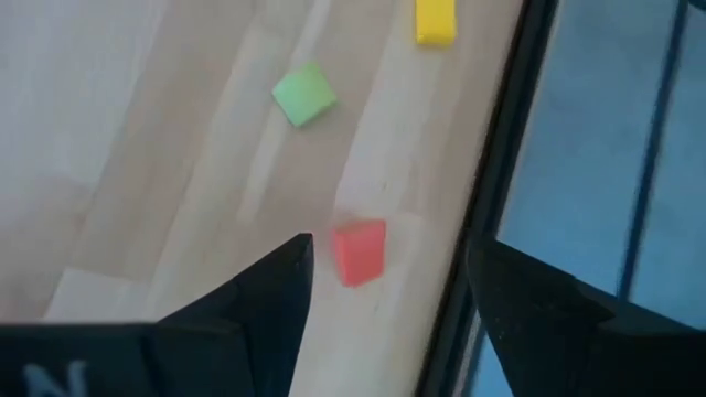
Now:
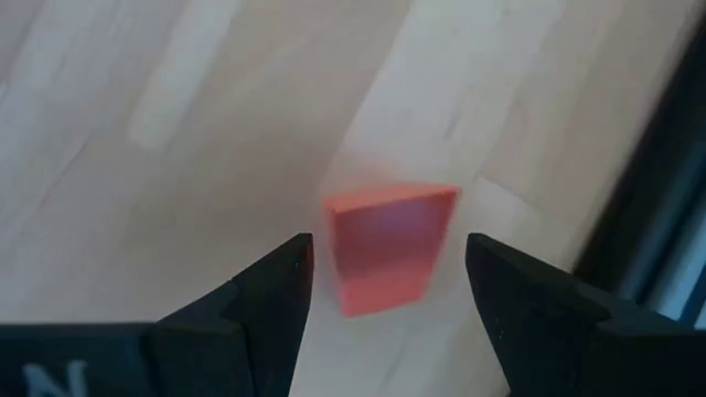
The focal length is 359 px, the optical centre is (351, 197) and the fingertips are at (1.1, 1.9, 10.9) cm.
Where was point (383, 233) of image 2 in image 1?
[357, 245]
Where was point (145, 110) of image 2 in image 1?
[246, 199]
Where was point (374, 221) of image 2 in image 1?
[353, 239]
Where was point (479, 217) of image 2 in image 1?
[402, 231]
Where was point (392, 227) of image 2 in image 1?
[361, 242]
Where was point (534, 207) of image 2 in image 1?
[429, 221]
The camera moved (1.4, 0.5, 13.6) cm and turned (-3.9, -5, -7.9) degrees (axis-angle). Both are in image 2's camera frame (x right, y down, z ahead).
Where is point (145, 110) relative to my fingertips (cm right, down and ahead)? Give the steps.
In image 1: (246, 199)
Lens distortion: small
Without the rotation = (246, 199) rotated by (3.9, 5, 7.9) degrees = (281, 163)
Parallax in x = 281 − 145 = 136 px
Pixels from centre = 281 − 351 = -70 px
Depth = (focal length × move right − pixels from centre × move ahead) / parallax = (359 × 1.4 − (-70) × 13.6) / 136 = (502.6 − (-952)) / 136 = 1454.6 / 136 = 10.7 cm
Right of the camera = (x − centre x) × depth / focal length = (145 − 351) × 10.7 / 359 = -6.1 cm
Down from the camera = (y − centre y) × depth / focal length = (110 − 197) × 10.7 / 359 = -2.6 cm
From the fingertips = (right, down, depth) − fingertips = (-6.1, -2.6, 10.7) − (1.1, 1.9, 10.9) = (-7.2, -4.5, -0.2) cm
Between the fingers? no
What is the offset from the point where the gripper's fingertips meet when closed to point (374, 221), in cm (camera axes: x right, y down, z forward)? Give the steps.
In image 1: (353, 239)
Lens distortion: small
Without the rotation = (353, 239) rotated by (3.9, 5, 7.9) degrees = (380, 217)
Parallax in x = 380 − 374 = 6 px, too small to triangulate
Depth by eye ≈ 10.8 cm
Right of the camera = (x − centre x) × depth / focal length = (374 − 351) × 10.8 / 359 = 0.7 cm
Down from the camera = (y − centre y) × depth / focal length = (221 − 197) × 10.8 / 359 = 0.7 cm
From the fingertips = (right, down, depth) − fingertips = (0.7, 0.7, 10.8) − (1.1, 1.9, 10.9) = (-0.4, -1.2, -0.1) cm
Between the fingers? maybe
